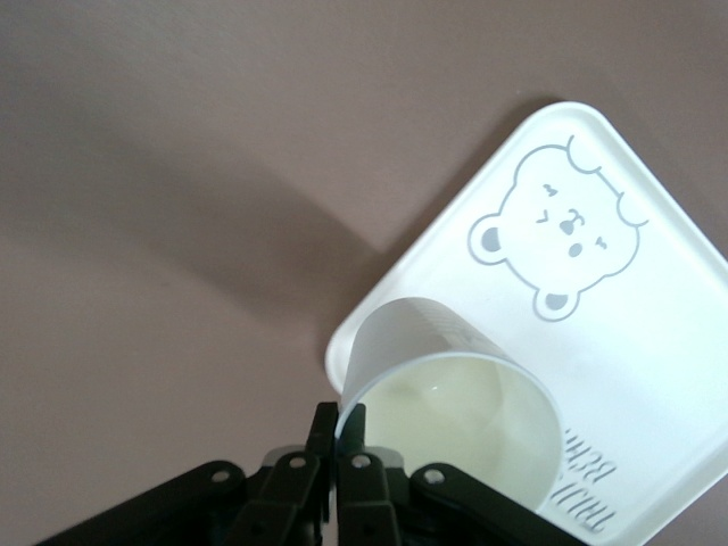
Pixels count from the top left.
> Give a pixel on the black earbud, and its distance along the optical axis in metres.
Not in the image
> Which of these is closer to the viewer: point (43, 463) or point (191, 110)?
point (191, 110)
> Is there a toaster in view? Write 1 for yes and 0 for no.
0
